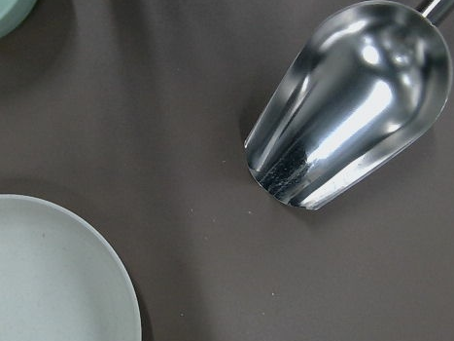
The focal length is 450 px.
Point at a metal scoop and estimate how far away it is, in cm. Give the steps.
Location: (347, 102)
Endpoints: (315, 32), (435, 120)
Size in the image = √((435 - 315)² + (120 - 32)²) = 149 px
Physical size ≈ 9.6 cm
Distance from the camera = focal length · physical size / size in the image = 450 · 9.6 / 149 = 29.0 cm
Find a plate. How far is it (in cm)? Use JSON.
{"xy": [13, 318], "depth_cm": 34.9}
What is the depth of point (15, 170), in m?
0.35
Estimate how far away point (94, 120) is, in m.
0.34
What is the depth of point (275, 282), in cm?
33.3
